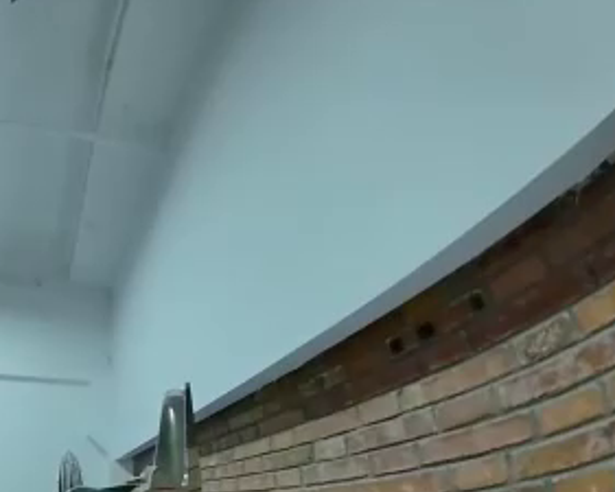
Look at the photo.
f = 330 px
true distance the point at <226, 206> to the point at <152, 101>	3.8 feet
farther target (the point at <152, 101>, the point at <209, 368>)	the point at <152, 101>
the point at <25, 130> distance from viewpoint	5.4 feet
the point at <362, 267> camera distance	2.4 feet
